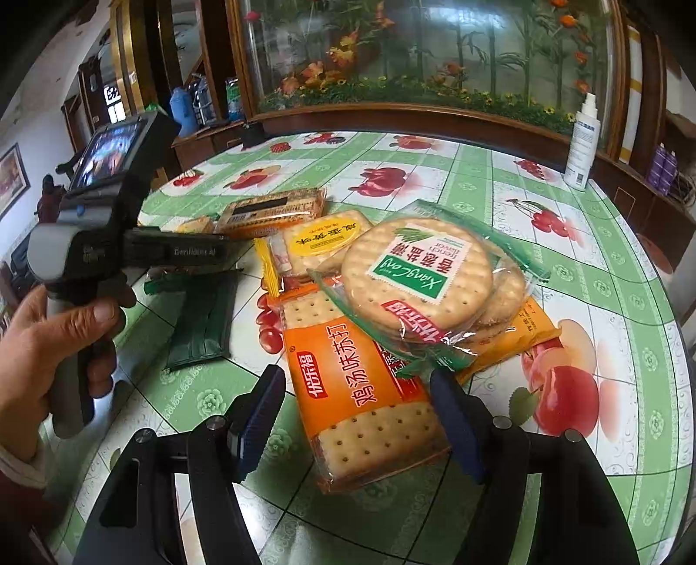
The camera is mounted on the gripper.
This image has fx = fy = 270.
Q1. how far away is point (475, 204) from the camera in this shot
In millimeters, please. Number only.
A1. 253

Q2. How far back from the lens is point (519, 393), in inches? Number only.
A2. 4.7

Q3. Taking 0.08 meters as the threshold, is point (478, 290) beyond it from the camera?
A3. yes

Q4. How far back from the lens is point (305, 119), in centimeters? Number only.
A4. 105.6

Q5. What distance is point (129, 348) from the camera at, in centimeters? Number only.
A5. 16.0

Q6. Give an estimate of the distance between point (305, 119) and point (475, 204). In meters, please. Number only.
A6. 1.164

